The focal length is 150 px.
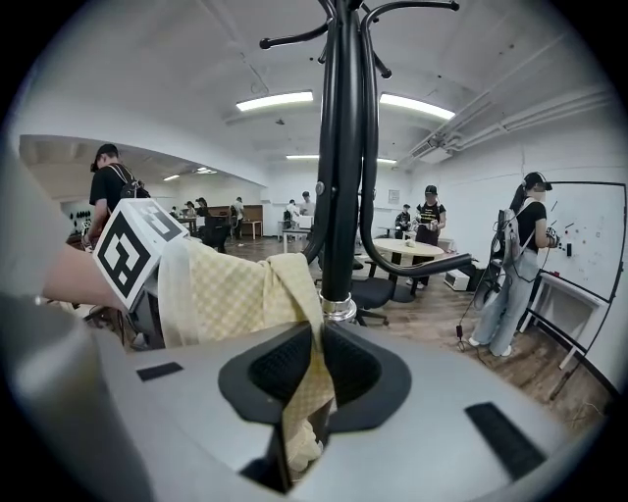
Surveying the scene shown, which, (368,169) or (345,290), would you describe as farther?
(345,290)

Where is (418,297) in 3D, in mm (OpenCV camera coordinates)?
(1441, 734, 1872)

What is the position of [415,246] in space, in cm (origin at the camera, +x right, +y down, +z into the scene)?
(124.6, -1.1, 173.6)

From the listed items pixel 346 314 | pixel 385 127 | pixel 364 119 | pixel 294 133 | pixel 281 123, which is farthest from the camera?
pixel 294 133

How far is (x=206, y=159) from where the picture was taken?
2.42 metres

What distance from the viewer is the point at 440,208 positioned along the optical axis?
1.85m

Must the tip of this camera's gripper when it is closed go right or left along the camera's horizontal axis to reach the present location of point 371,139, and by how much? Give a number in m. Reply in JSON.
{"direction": "right", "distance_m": 0.052}

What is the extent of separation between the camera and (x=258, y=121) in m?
2.81

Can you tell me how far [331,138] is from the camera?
108 millimetres

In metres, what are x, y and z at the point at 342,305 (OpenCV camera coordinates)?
(0.024, 0.060, 0.145)

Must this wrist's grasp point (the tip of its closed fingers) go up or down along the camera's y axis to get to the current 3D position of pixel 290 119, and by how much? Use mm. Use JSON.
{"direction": "up", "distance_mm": 3125}

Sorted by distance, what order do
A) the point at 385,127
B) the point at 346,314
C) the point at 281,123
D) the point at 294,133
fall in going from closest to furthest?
the point at 346,314 < the point at 281,123 < the point at 385,127 < the point at 294,133

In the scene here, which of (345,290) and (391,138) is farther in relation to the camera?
(391,138)

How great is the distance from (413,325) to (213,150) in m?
4.71

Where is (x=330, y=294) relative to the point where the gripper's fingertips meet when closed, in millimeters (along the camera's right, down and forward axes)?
(17, -5, 39)

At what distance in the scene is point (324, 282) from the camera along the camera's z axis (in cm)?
14.7

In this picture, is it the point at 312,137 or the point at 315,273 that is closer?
the point at 315,273

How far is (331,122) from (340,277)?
143 mm

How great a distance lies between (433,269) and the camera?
0.390ft

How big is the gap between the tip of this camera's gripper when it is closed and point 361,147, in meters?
0.15

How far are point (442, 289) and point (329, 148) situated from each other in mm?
2949

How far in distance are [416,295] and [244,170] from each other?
16.778ft

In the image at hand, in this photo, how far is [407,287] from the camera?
2153mm

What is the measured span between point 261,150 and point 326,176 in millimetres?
5820

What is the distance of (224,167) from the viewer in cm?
298.7

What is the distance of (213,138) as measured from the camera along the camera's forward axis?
2.47m

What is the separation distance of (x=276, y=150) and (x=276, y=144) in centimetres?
39.8
